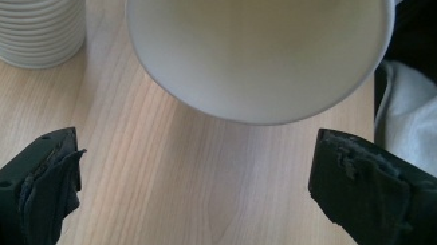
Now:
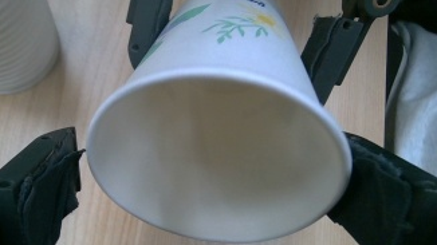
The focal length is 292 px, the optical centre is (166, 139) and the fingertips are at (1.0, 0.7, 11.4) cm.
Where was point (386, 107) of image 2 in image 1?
[375, 124]
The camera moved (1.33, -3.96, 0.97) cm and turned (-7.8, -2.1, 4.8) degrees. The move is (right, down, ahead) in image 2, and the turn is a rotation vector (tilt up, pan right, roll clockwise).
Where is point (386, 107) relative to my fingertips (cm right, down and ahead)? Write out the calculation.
In image 1: (375, 124)
Lens distortion: small
With the camera's turn undone = (375, 124) rotated by (7.8, 2.1, -4.8) degrees = (392, 64)
Disparity in y = 64 - 107 = -43 px
Pixels from centre = 64 - 139 = -75 px
Depth = (focal length · move down - pixels from centre · move ahead) / disparity = (292 · (-3.96) - (-75) · 0.97) / (-43) = (-1156.32 - (-72.75)) / (-43) = -1083.57 / (-43) = 25.2 cm
Right of the camera ≈ 19.2 cm
Down from the camera ≈ -2.8 cm
Offset = (right, down, depth) - fingertips = (19.2, -2.8, 25.2) - (1.0, 0.7, 11.4) = (18.2, -3.5, 13.8) cm
Between the fingers? no
